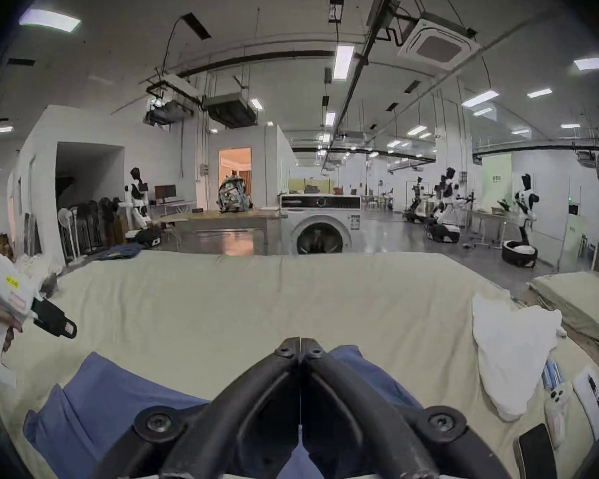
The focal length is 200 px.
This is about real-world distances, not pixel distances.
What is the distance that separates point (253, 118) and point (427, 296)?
263.06 inches

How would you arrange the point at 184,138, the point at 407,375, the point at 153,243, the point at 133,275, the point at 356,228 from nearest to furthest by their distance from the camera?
the point at 407,375, the point at 133,275, the point at 356,228, the point at 153,243, the point at 184,138

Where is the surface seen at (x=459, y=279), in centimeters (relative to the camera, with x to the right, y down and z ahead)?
(61.9, 14.6, 61.8)

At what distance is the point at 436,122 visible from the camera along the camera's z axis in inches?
198.95

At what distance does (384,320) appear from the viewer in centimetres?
44.1

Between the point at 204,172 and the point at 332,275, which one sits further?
the point at 204,172

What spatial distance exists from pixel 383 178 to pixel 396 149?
133.6 centimetres

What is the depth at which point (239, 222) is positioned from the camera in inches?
53.21

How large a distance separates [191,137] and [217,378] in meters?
6.762

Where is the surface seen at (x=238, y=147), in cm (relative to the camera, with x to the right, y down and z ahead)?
(-194.5, -299.5, 599.8)

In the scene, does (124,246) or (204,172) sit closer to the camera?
(124,246)

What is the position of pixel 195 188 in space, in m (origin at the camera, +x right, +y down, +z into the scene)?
(-3.121, -1.551, 5.510)

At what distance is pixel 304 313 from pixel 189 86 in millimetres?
5103

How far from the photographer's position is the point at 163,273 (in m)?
0.713

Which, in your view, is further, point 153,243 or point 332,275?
point 153,243

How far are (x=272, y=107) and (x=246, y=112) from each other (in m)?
2.761

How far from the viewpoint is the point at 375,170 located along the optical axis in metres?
6.988

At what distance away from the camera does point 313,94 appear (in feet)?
22.187

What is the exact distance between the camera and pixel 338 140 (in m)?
7.327

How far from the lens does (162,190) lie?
15.056ft

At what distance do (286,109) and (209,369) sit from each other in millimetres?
8795

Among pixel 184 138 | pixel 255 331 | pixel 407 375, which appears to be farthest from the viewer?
pixel 184 138

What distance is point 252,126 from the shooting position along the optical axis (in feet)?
19.270
